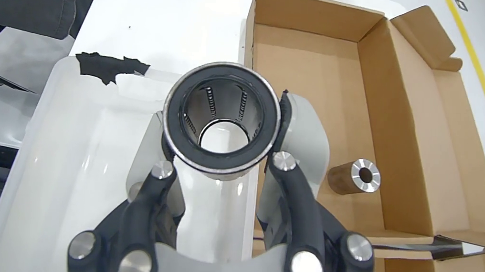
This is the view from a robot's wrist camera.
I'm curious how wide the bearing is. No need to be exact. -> 55 mm
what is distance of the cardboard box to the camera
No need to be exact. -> 364 mm
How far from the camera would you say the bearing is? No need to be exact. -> 103 mm
